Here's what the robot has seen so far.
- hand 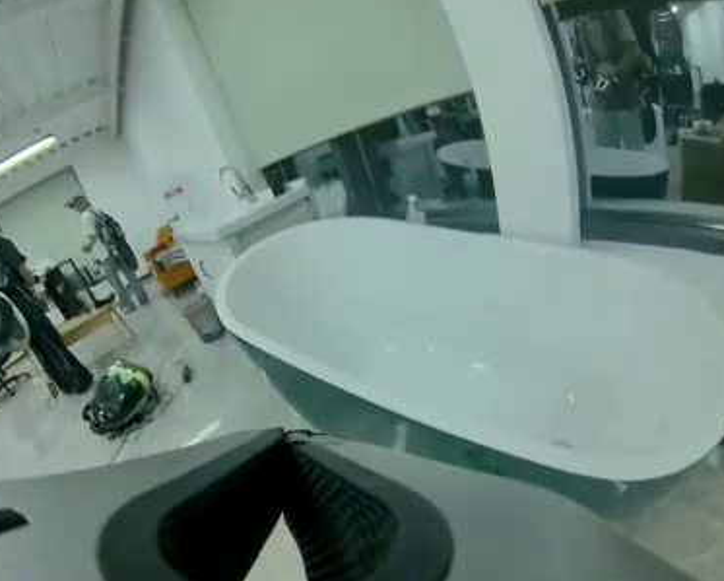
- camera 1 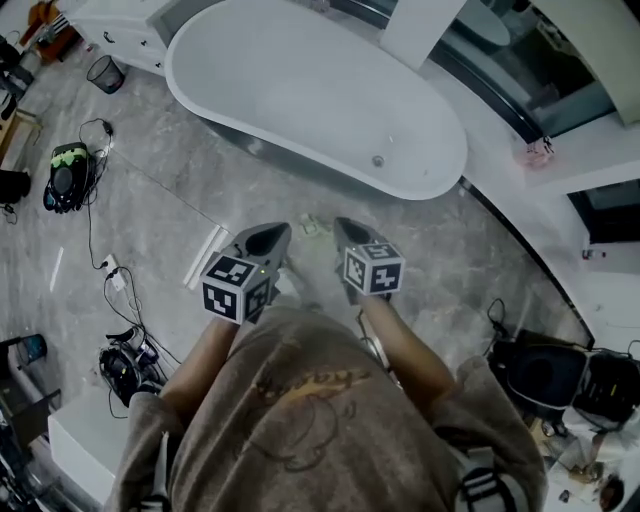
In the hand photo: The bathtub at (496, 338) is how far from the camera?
About 36.4 inches.
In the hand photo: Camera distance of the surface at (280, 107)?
About 53.2 inches.
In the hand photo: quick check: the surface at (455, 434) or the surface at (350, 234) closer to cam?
The surface at (455, 434).
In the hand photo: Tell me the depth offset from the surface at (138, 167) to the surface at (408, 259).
About -112.0 inches.
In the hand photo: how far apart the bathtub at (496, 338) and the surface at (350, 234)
About 24.8 inches.
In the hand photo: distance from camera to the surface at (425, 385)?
About 38.8 inches.
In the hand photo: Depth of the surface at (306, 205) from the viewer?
About 53.2 inches.
